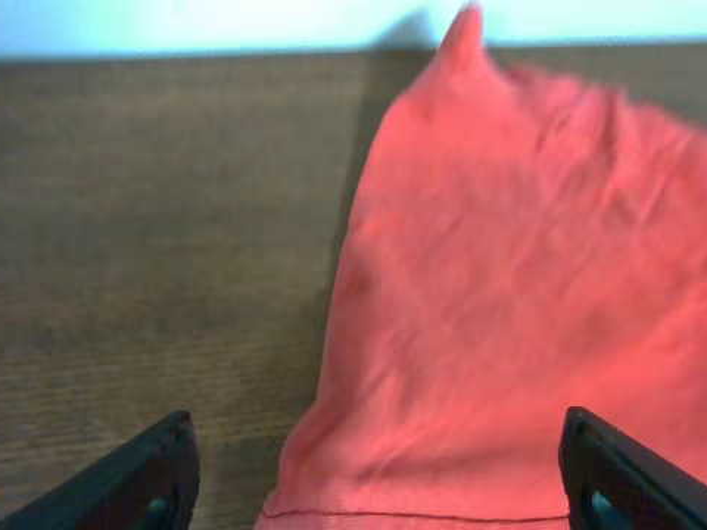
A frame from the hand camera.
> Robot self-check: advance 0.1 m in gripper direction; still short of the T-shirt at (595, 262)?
No
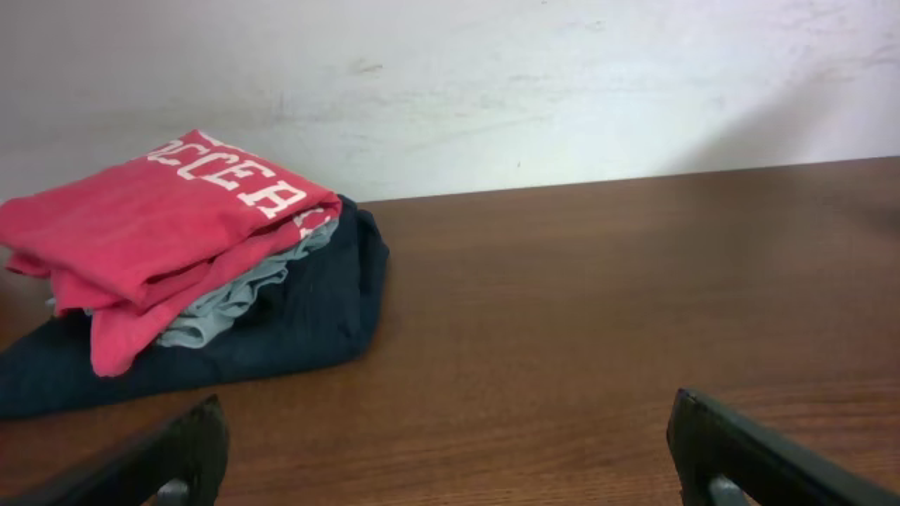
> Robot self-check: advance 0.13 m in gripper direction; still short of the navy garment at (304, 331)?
Yes
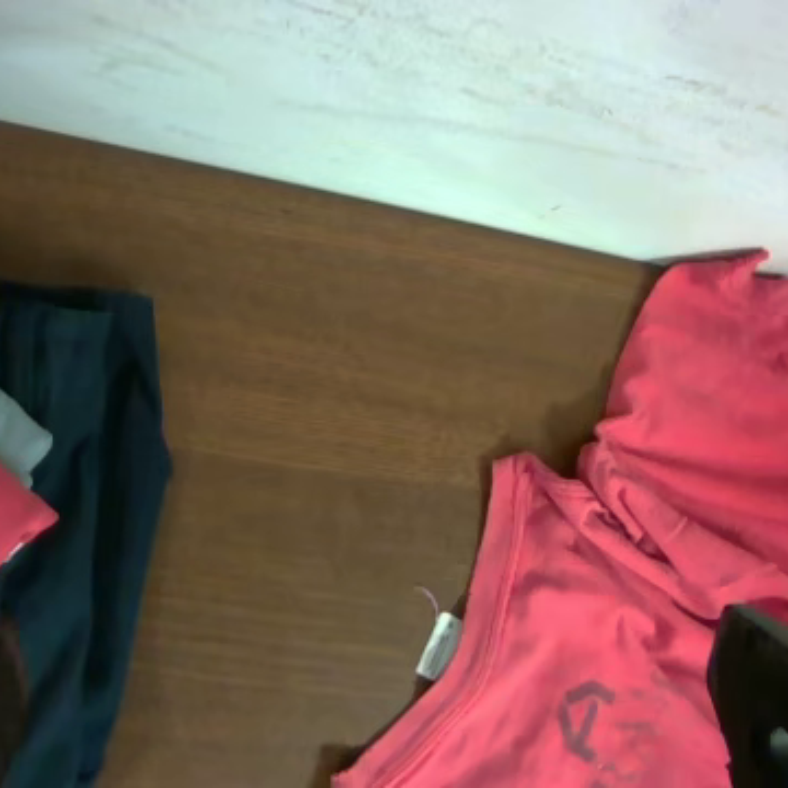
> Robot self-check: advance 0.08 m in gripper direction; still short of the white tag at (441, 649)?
Yes
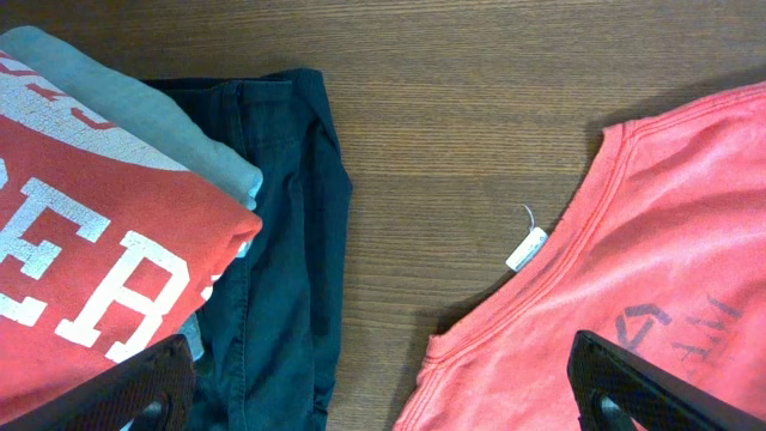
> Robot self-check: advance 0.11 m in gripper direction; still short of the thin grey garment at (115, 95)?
Yes
